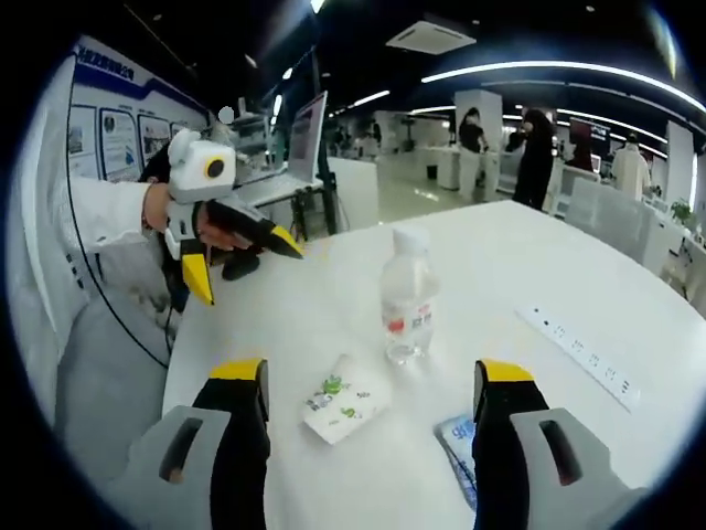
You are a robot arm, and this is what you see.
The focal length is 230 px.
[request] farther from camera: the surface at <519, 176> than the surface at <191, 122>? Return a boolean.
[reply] false
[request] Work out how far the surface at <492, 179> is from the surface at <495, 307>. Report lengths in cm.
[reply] 309
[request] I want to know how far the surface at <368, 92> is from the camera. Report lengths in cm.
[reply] 429
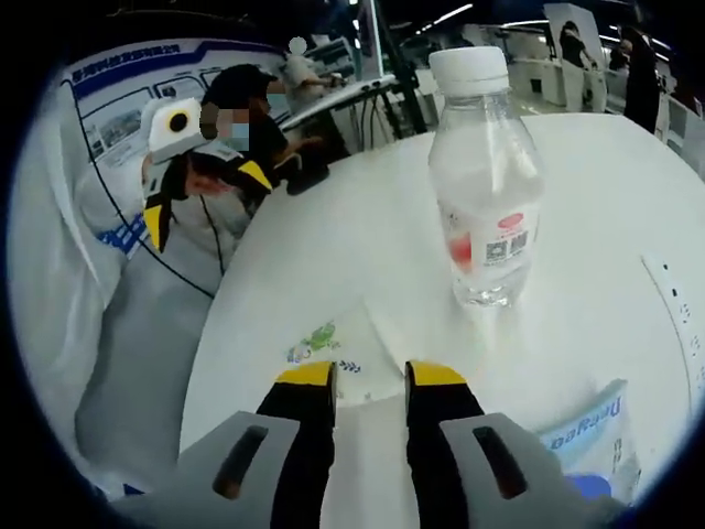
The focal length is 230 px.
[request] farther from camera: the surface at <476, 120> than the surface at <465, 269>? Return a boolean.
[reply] false
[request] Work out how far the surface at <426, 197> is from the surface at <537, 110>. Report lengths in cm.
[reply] 356
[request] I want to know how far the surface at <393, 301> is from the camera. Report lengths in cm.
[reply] 21
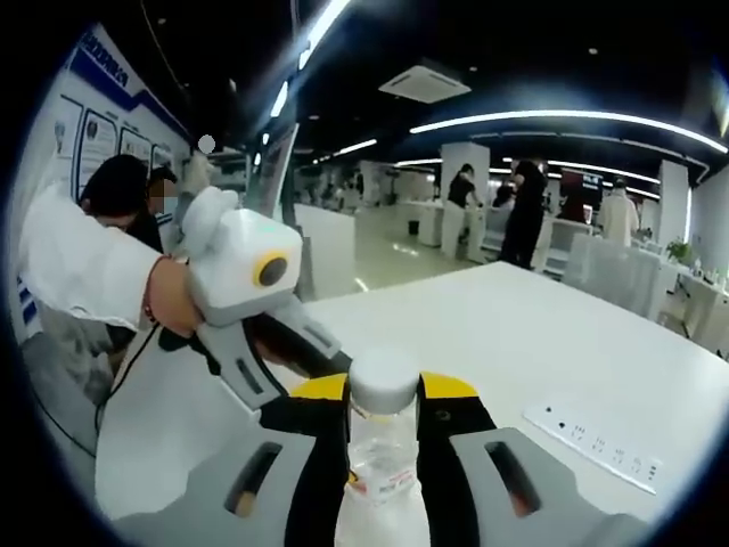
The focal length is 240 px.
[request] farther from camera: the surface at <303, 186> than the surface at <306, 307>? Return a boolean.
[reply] true
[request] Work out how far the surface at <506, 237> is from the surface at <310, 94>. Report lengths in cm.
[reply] 363
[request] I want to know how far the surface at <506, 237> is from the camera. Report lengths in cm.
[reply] 223
